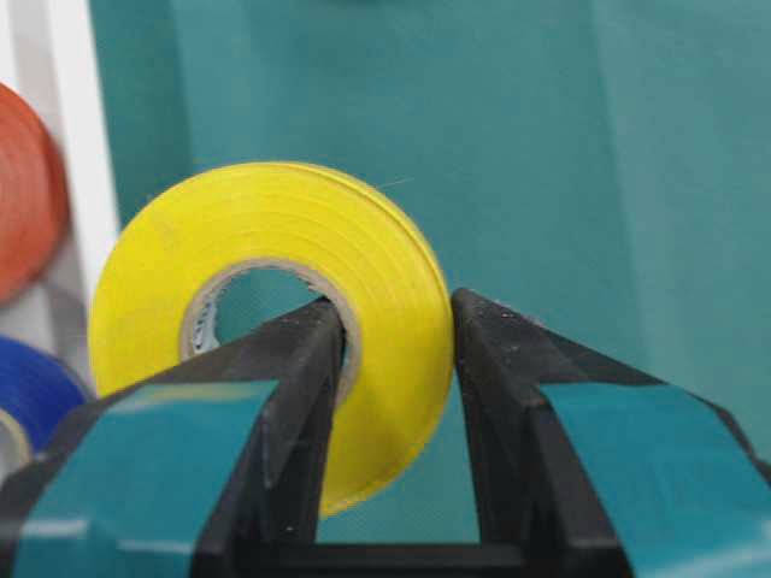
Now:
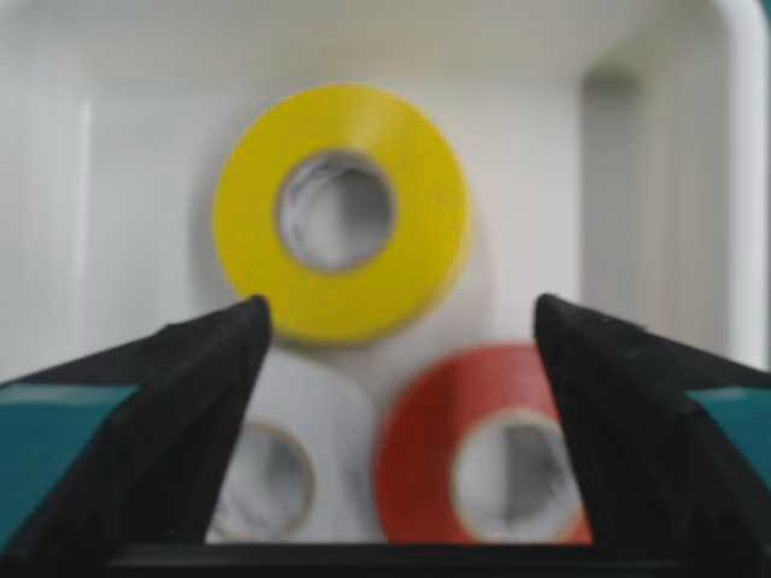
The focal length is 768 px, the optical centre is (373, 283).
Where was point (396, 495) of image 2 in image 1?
out of view
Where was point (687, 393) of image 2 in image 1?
on the gripper
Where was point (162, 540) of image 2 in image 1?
on the gripper
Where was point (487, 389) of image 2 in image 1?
out of view
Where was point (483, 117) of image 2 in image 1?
out of view
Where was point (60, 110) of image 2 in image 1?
out of view
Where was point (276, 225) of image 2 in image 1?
out of view
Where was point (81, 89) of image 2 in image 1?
out of view
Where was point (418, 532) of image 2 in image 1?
out of view
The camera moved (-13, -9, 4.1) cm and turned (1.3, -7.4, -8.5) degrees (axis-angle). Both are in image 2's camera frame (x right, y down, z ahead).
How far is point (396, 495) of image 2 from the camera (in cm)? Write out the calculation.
Same point in image 1: out of view, so can't triangulate
Depth by eye ≈ 19.1 cm
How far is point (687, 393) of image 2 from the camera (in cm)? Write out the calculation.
Same point in image 1: it moves with the camera, so can't triangulate
Depth by eye ≈ 10.0 cm
